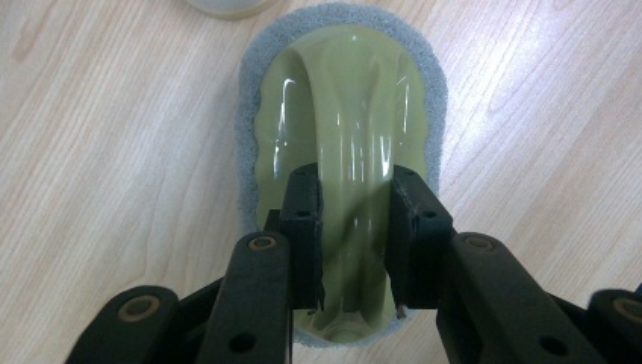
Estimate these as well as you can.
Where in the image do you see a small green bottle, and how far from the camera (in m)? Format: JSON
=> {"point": null, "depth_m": null}
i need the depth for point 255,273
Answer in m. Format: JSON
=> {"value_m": 0.064}
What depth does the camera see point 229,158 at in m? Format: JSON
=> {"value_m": 0.176}
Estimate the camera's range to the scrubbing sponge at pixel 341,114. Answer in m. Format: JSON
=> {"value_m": 0.093}
